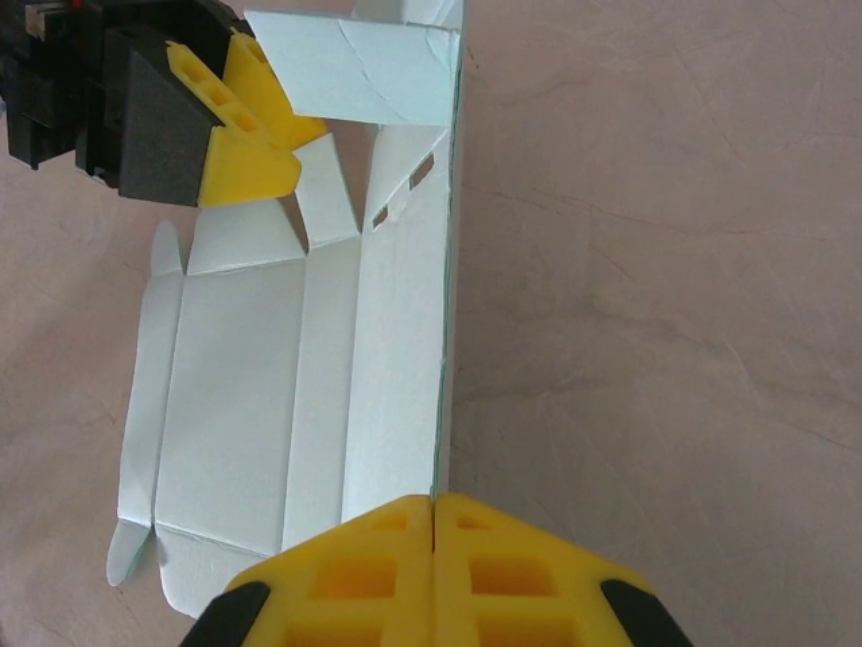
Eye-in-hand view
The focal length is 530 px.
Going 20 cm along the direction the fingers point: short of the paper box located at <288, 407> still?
no
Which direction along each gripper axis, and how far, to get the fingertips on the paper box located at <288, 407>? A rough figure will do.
left: 7 cm, then down: 8 cm, then forward: 14 cm
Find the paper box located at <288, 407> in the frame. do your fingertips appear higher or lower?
lower
